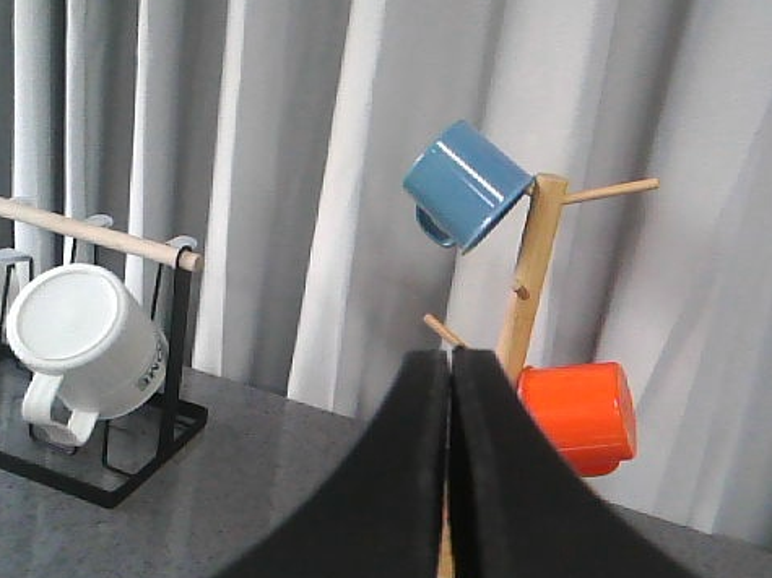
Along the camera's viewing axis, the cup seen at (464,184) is 53.0 cm out.
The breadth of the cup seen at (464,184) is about 7.1 cm.
